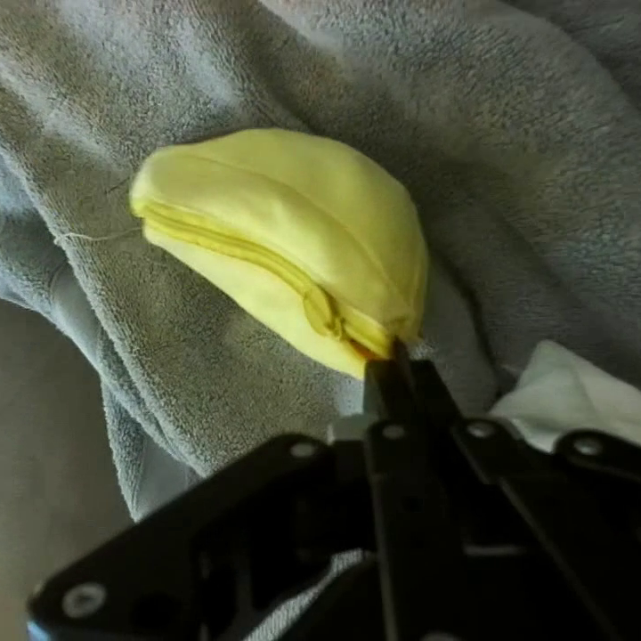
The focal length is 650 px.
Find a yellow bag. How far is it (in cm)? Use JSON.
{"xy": [273, 231], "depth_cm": 18.5}
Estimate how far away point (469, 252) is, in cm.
29.4
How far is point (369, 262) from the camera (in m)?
0.18
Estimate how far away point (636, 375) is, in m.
0.26
